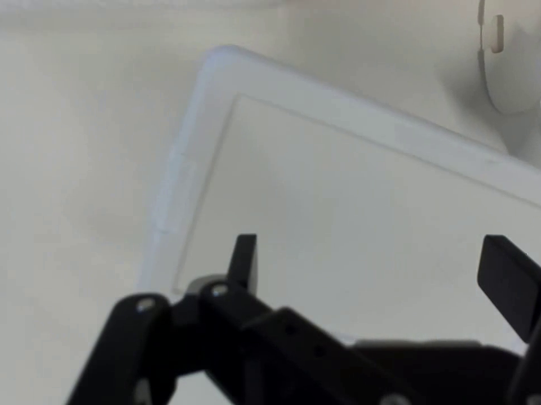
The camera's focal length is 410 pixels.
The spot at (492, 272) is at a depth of 0.146 meters.
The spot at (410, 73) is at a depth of 0.360 meters.
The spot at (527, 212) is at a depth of 0.292 meters.
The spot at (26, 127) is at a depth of 0.381 meters.
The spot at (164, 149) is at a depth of 0.389 meters.
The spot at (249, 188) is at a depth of 0.275 meters.
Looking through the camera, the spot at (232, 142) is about 0.258 meters away.
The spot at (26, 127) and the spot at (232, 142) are 0.232 meters apart.
